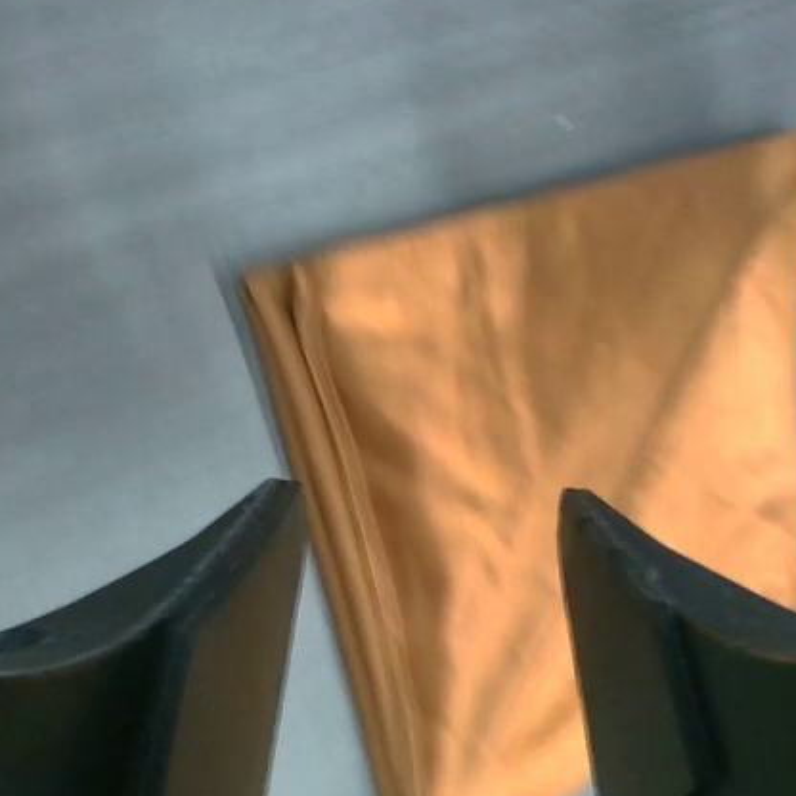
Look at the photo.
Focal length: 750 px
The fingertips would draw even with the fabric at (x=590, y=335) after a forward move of 118 mm.
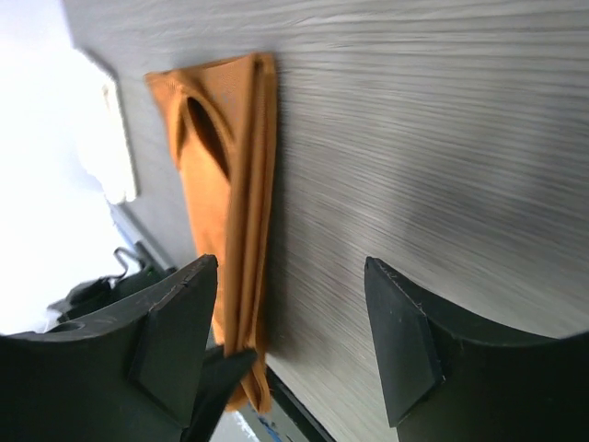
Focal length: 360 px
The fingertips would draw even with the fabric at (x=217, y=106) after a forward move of 117 mm.
